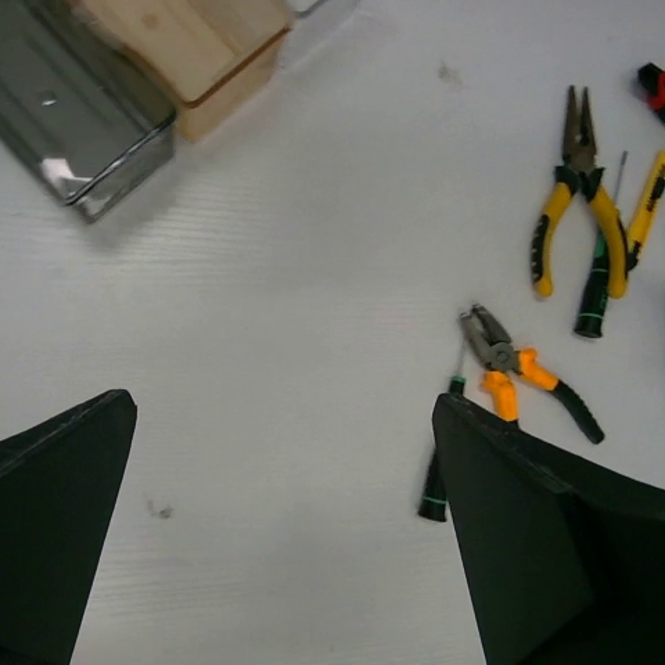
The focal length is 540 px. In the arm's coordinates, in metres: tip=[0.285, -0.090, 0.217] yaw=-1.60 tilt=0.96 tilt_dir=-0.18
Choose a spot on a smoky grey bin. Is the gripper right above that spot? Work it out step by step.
Smoky grey bin: pixel (75, 97)
Spot straight below the gripper: (229, 386)
Gap right in the image ≈ -0.095 m
Gap up in the image ≈ 0.171 m
Image right, in the arm's axes = (cos(yaw), sin(yaw)) = (cos(-1.60), sin(-1.60)) = (-0.029, -1.000)
Image up, in the arm's axes = (-sin(yaw), cos(yaw)) = (1.000, -0.029)
Move = gap right * image right + gap up * image up = -0.095 * (-0.029, -1.000) + 0.171 * (1.000, -0.029) = (0.174, 0.090) m
Target = tip + move = (0.285, -0.090) + (0.174, 0.090) = (0.459, 0.000) m
Distance to move = sqrt(0.174^2 + 0.090^2) = 0.196 m
Lined up (within 0.02 m)? 0.196 >= 0.02, so no
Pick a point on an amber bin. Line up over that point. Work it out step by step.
Amber bin: pixel (191, 47)
Spot straight below the gripper: (229, 386)
Gap right in the image ≈ -0.028 m
Gap up in the image ≈ 0.188 m
Image right, in the arm's axes = (cos(yaw), sin(yaw)) = (cos(-1.60), sin(-1.60)) = (-0.029, -1.000)
Image up, in the arm's axes = (-sin(yaw), cos(yaw)) = (1.000, -0.029)
Move = gap right * image right + gap up * image up = -0.028 * (-0.029, -1.000) + 0.188 * (1.000, -0.029) = (0.189, 0.023) m
Target = tip + move = (0.285, -0.090) + (0.189, 0.023) = (0.474, -0.067) m
Distance to move = sqrt(0.189^2 + 0.023^2) = 0.190 m
Already lined up (within 0.02 m)? 0.190 >= 0.02, so no
